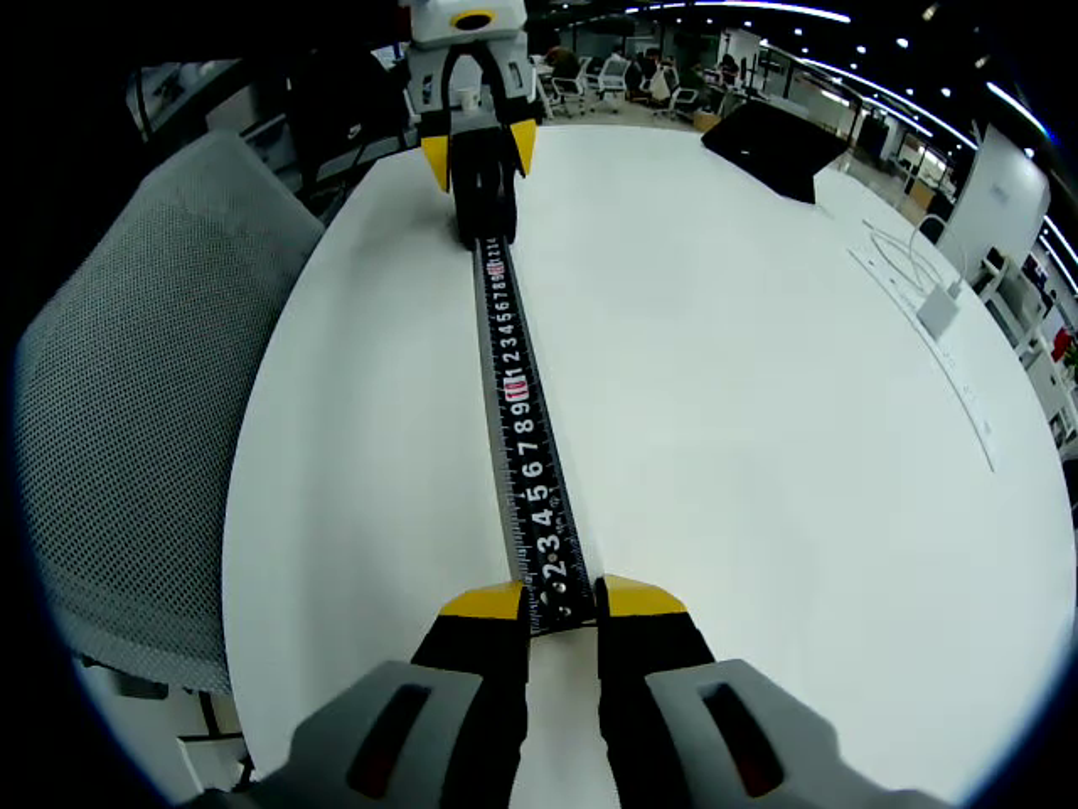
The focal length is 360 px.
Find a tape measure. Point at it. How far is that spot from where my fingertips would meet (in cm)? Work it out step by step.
Where the fingertips would meet: pixel (564, 577), depth ≈ 12.5 cm
Tape measure: pixel (533, 498), depth ≈ 13.4 cm
Forward = object depth - fingertip depth = 13.4 - 12.5 = 0.9 cm
Right of the fingertips ≈ -1.2 cm
Down from the fingertips ≈ -3.0 cm
Distance = √(forward² + right² + down²) = √(0.9² + (-1.2)² + (-3.0)²) = 3.4 cm
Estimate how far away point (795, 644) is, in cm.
10.3
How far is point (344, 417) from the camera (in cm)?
16.8
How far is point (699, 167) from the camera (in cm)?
37.4
